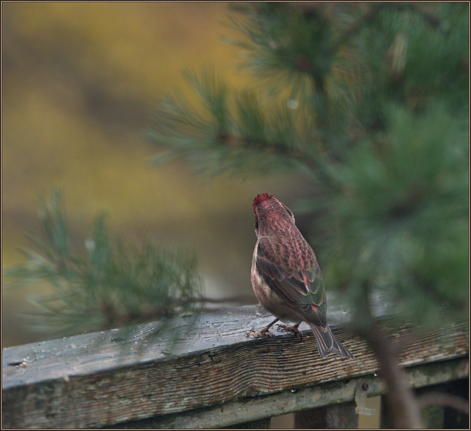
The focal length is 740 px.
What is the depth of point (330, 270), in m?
0.463
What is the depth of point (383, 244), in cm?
41.2
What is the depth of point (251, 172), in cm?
55.2
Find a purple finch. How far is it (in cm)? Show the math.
Location: (289, 275)
Edges: (257, 195), (322, 356)
Size in pixels = sqrt((322 - 257)^2 + (356 - 195)^2) = 174 px
Physical size: about 13.5 cm
Distance from the camera = focal length * physical size / size in pixels = 740 * 13.5 / 174 = 57.4 cm
